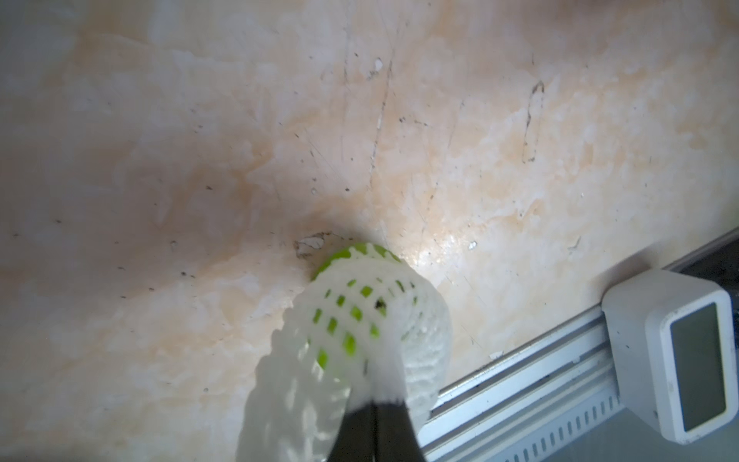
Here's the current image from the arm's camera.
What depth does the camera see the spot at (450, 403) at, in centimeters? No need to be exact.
23 cm
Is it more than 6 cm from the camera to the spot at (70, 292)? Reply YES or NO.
YES
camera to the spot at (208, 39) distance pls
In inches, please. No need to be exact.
6 in
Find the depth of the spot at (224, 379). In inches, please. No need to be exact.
7 in
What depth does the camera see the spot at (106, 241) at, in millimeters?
152 mm
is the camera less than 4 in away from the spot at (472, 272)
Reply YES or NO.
NO
